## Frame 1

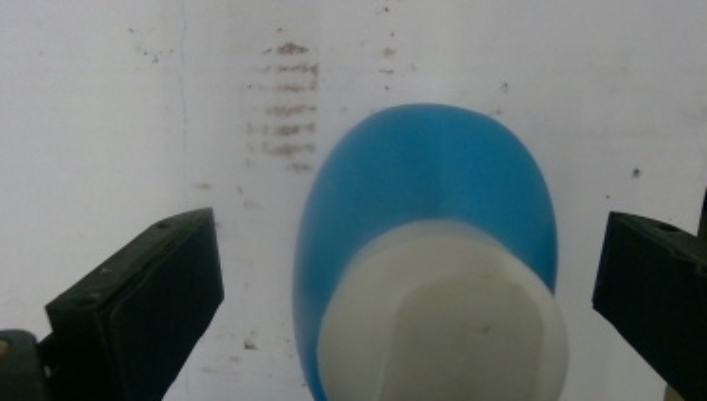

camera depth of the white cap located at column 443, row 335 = 4.4 cm.
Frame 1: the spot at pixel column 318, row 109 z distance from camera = 23.5 cm.
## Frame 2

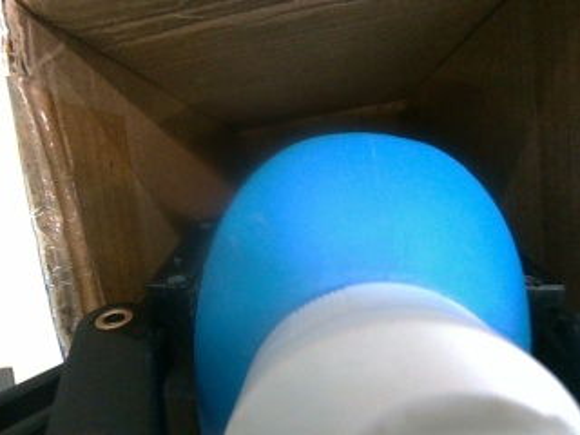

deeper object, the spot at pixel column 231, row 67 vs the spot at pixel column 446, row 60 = The spot at pixel column 446, row 60.
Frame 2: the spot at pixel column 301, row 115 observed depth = 19.9 cm.
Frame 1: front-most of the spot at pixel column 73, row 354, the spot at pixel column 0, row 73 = The spot at pixel column 73, row 354.
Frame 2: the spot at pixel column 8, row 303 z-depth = 26.6 cm.
